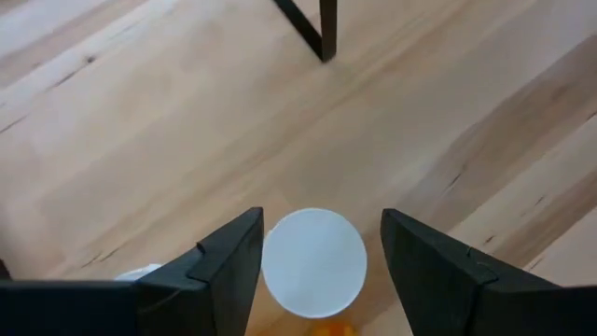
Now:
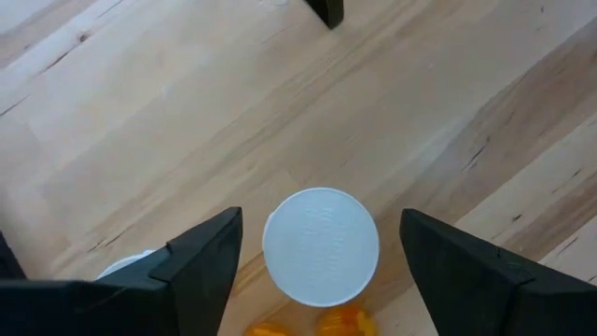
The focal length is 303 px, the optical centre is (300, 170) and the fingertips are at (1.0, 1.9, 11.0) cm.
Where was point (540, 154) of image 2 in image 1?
[509, 181]
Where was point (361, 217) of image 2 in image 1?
[350, 236]
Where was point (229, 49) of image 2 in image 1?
[229, 76]
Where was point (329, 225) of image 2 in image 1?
[322, 243]
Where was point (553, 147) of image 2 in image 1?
[521, 175]
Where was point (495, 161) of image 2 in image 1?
[470, 186]
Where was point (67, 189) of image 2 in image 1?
[65, 204]
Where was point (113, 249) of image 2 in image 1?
[108, 265]
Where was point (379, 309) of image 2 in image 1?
[364, 324]
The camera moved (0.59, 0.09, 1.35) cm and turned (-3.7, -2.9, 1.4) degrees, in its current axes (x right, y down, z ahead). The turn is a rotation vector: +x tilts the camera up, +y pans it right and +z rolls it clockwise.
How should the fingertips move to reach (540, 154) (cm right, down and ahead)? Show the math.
In image 1: (509, 181)
Lens distortion: small
Corrected for the turn = (509, 181) rotated by (3.7, 2.9, -1.4) degrees = (533, 156)
Disparity in x = 533 - 540 = -7 px, too small to triangulate
Depth by eye ≈ 18.6 cm
Right of the camera ≈ 15.0 cm
Down from the camera ≈ -1.0 cm
From the fingertips = (right, down, depth) - fingertips = (15.0, -1.0, 18.6) - (1.0, 1.9, 11.0) = (14.0, -2.9, 7.6) cm
Between the fingers? no
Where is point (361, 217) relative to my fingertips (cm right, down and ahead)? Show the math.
In image 1: (350, 236)
Lens distortion: small
Corrected for the turn = (350, 236) rotated by (3.7, 2.9, -1.4) degrees = (367, 215)
Disparity in x = 367 - 361 = 6 px, too small to triangulate
Depth by eye ≈ 9.6 cm
Right of the camera = (x - centre x) · depth / focal length = (361 - 300) · 9.6 / 303 = 1.9 cm
Down from the camera = (y - centre y) · depth / focal length = (217 - 170) · 9.6 / 303 = 1.5 cm
From the fingertips = (right, down, depth) - fingertips = (1.9, 1.5, 9.6) - (1.0, 1.9, 11.0) = (0.9, -0.4, -1.4) cm
Between the fingers? yes
